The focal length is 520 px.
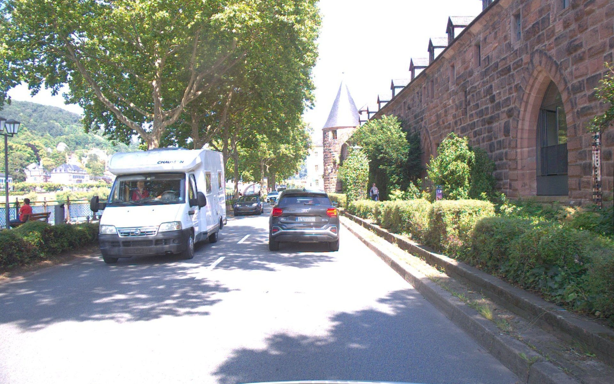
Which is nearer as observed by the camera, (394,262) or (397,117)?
(394,262)

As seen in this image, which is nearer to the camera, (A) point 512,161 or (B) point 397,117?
(A) point 512,161

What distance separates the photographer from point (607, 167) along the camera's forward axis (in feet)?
49.7

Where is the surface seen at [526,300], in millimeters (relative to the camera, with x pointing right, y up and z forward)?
(2267, -1117, 5447)

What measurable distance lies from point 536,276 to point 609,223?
8.85 metres

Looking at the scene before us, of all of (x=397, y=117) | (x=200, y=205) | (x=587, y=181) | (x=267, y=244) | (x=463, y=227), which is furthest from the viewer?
(x=397, y=117)

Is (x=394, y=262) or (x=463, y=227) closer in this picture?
(x=463, y=227)

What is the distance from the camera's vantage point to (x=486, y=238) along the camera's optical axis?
7.11 meters

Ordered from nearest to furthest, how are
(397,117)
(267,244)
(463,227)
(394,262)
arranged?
1. (463,227)
2. (394,262)
3. (267,244)
4. (397,117)

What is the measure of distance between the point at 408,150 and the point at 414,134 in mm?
1625

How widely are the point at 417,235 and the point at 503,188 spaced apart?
12.0 metres

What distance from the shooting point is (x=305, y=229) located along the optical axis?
12210 millimetres

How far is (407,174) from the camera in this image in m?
36.4

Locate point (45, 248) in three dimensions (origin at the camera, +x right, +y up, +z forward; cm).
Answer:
(-609, -130, 1180)

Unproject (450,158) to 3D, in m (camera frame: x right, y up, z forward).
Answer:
(6.04, 1.28, 22.63)

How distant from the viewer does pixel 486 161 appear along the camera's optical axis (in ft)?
73.0

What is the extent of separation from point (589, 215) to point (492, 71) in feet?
37.3

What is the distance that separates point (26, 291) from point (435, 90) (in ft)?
92.0

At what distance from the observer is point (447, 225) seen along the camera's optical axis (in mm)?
9129

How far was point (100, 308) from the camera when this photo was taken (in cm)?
691

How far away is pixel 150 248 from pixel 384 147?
87.5ft

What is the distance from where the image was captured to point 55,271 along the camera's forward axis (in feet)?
35.7

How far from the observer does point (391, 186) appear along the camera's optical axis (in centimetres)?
3650
